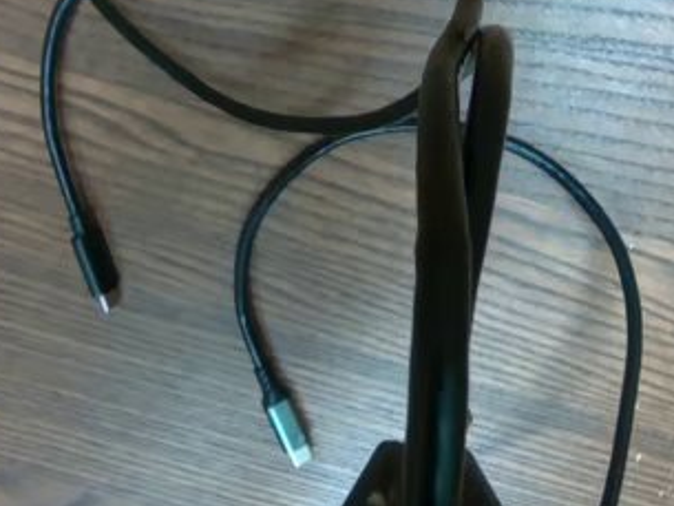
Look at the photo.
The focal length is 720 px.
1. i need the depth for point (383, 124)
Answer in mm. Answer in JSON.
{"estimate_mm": 244}
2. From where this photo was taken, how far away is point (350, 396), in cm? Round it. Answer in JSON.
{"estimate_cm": 28}
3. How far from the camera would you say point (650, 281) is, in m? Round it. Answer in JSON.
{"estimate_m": 0.25}
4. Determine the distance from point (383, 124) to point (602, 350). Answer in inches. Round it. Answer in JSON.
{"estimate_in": 5}
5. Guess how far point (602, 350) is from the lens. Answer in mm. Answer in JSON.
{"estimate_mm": 260}
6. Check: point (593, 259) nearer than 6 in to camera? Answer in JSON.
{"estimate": false}
